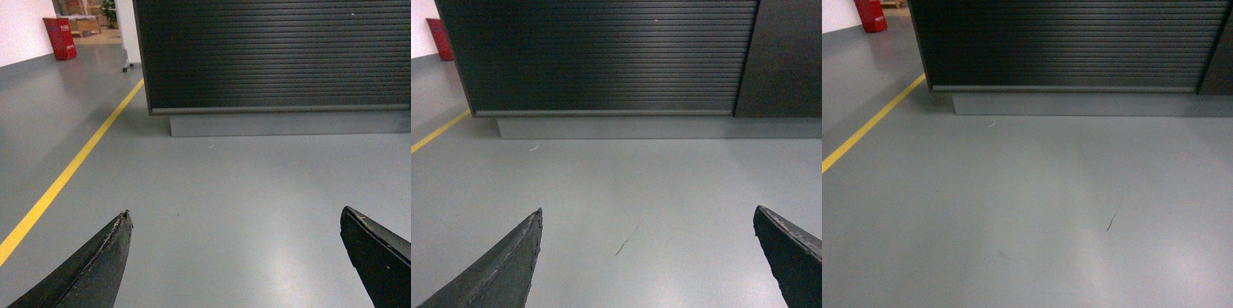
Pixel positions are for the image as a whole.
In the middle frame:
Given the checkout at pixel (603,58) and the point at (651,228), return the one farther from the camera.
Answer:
the checkout at pixel (603,58)
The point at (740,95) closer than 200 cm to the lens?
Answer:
yes
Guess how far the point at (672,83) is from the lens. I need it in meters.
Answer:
around 1.219 m
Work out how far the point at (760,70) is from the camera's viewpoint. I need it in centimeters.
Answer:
around 115.8 cm
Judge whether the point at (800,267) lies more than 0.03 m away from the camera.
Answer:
yes
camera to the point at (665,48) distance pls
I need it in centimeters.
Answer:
around 114.3 cm
